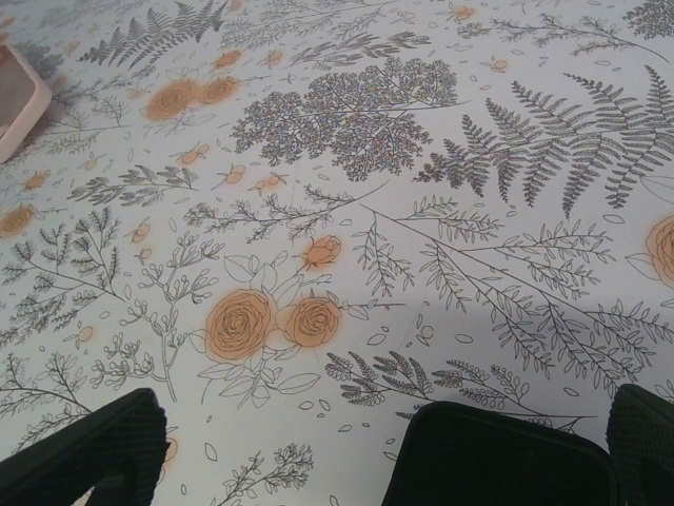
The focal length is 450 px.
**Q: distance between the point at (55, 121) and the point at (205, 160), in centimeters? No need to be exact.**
18 cm

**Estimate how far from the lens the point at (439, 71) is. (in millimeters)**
288 mm

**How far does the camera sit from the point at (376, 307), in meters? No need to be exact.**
0.21 m

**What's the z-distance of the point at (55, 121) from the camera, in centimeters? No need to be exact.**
41 cm

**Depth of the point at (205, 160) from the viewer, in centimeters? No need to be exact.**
31 cm

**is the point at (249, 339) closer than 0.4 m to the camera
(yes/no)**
Yes

